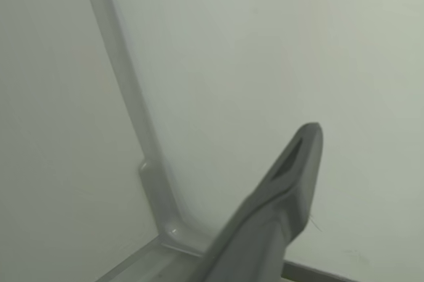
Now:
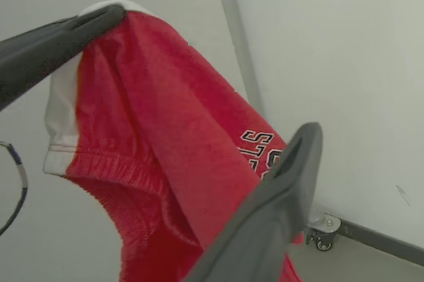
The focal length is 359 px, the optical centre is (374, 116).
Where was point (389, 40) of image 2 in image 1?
[281, 45]
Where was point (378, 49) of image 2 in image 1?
[270, 56]
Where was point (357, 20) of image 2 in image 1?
[244, 23]
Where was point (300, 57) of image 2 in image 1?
[186, 66]
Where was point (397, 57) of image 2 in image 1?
[291, 65]
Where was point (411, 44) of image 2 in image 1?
[304, 50]
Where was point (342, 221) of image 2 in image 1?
hidden
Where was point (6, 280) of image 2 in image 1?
out of view
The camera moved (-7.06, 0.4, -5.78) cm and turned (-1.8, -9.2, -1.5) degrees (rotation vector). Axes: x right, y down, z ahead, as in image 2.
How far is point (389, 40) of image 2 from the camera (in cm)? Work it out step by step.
Same point in image 1: (281, 45)
Lens distortion: small
Without the rotation = (281, 45) rotated by (1.8, 9.2, 1.5) degrees = (342, 34)
Shift in x = 342 - 389 = -47 px
Pixels from centre = 342 - 374 = -32 px
Depth = (focal length * move right - pixels from centre * move ahead) / shift = (359 * (-7.06) - (-32) * (-5.78)) / (-47) = (-2534.54 - 184.96) / (-47) = -2719.5 / (-47) = 57.9 cm
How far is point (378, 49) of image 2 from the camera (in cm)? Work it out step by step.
Same point in image 1: (270, 56)
Lens distortion: small
Without the rotation = (270, 56) rotated by (1.8, 9.2, 1.5) degrees = (331, 45)
Shift in x = 331 - 378 = -47 px
Pixels from centre = 331 - 374 = -43 px
Depth = (focal length * move right - pixels from centre * move ahead) / shift = (359 * (-7.06) - (-43) * (-5.78)) / (-47) = (-2534.54 - 248.54) / (-47) = -2783.08 / (-47) = 59.2 cm
